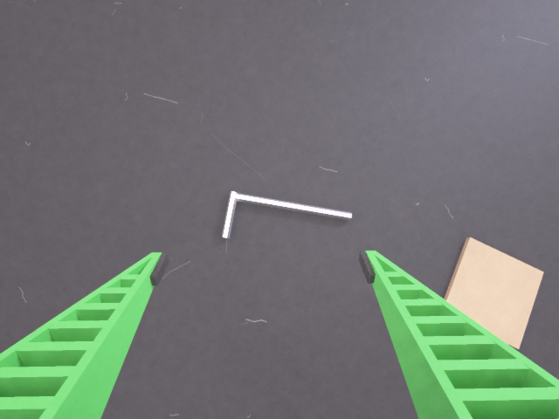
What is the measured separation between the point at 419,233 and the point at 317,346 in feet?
0.347

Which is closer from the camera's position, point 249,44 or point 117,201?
point 117,201

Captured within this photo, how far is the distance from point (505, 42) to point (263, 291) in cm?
27.1

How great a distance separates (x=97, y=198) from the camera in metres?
0.216

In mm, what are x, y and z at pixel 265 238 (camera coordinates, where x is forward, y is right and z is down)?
(217, -9, 20)

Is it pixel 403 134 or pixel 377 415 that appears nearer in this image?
pixel 377 415

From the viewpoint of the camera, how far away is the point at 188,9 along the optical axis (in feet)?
0.790

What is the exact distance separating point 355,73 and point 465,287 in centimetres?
17.4

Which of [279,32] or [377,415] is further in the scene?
[279,32]

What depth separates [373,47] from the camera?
243mm

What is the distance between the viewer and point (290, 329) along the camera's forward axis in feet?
0.685

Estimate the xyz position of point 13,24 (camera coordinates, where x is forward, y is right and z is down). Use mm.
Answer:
(232, -197, -138)

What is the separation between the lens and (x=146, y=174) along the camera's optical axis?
22.0cm

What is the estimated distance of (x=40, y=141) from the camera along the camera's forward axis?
0.220m

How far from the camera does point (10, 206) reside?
212 mm

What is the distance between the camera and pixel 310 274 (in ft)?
0.705

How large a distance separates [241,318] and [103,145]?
155 millimetres
